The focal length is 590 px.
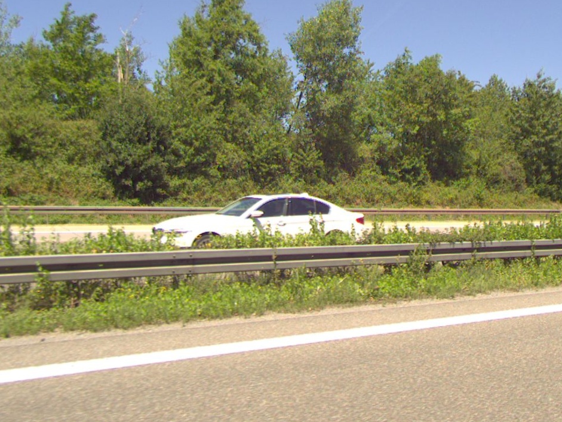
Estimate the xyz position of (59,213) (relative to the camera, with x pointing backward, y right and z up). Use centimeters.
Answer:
(-2616, -954, -9)

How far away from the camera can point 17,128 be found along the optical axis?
28.6 meters

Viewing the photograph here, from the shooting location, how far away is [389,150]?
3937 cm

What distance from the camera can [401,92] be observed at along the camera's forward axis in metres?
42.7

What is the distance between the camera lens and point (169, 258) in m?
7.79

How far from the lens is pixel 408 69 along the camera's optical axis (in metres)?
39.5

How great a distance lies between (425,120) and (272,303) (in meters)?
34.8

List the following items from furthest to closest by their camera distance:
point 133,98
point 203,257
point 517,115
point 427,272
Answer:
point 517,115, point 133,98, point 427,272, point 203,257

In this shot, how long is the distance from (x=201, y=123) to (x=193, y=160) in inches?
80.5

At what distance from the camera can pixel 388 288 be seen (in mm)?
8304

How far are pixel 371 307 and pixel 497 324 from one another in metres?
1.57

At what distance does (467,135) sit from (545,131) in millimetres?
7846

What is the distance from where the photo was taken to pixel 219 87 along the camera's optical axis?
33317 mm

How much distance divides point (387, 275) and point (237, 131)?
25.6 m

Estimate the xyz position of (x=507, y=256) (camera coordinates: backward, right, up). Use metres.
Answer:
(-10.23, 4.02, -0.77)

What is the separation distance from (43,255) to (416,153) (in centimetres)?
3415

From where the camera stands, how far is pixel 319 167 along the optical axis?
36.3 metres

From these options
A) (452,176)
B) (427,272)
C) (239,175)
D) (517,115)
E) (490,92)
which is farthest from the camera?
(490,92)

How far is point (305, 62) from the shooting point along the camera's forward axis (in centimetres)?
3455

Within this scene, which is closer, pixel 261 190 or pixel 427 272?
pixel 427 272

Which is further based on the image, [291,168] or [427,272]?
[291,168]

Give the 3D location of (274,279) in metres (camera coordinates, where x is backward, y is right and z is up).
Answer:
(-7.77, -0.07, -0.86)

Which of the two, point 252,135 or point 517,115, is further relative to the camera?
point 517,115
